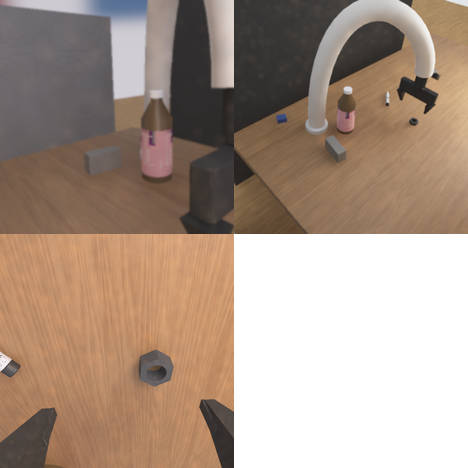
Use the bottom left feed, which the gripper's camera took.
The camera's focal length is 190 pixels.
**Question:** How much further along its pointing direction must the tool tip go to reach the level of the nut?
[1] 3.4 centimetres [2] 6.0 centimetres
**Answer:** 2

**Question:** need to line the fingers up with the nut, which way, left or right?
[1] left [2] right
**Answer:** 2

